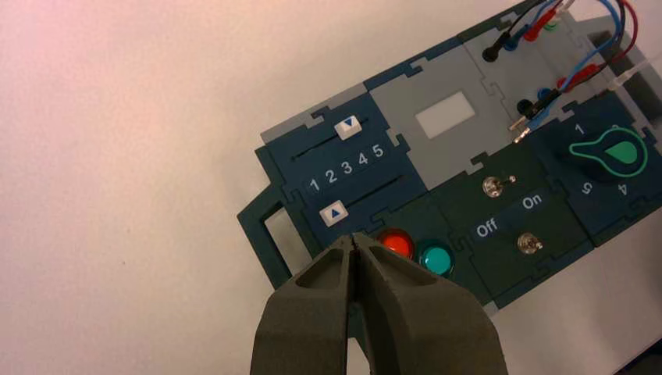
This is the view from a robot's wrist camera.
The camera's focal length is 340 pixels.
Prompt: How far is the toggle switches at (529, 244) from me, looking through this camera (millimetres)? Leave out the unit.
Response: 278

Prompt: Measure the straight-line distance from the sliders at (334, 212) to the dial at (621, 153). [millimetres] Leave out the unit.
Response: 239

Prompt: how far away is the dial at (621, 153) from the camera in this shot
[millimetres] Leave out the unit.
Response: 272

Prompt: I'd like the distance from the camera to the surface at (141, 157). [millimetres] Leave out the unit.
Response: 339

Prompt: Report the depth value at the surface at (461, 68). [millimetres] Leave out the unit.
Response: 302

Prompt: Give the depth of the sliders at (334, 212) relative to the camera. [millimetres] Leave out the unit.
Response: 270

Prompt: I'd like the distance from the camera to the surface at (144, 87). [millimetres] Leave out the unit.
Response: 349

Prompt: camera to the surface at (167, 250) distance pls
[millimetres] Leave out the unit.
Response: 327

